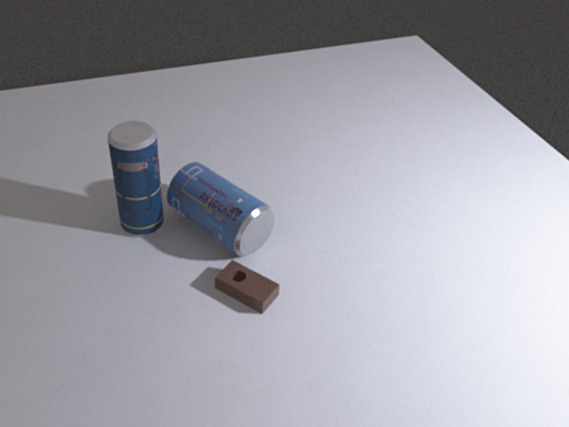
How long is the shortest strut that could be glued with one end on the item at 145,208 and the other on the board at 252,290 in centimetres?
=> 10.8cm.
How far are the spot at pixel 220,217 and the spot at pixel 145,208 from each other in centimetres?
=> 9.0cm.
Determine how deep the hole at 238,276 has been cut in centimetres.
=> 1.0cm.
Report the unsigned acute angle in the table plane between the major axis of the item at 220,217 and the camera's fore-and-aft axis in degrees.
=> 53 deg.
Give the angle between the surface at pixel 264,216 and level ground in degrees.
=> 89 deg.
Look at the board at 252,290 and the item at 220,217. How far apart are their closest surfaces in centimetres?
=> 1.0cm.
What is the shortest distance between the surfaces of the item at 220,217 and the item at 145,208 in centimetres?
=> 0.6cm.
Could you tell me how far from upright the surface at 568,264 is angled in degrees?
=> 90 deg.
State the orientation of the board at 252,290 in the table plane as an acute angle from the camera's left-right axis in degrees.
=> 31 deg.
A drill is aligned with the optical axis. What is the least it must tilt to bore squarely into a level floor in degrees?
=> 49 deg.
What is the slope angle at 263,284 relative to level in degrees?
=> 0 deg.
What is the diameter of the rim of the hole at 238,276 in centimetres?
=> 1.7cm.
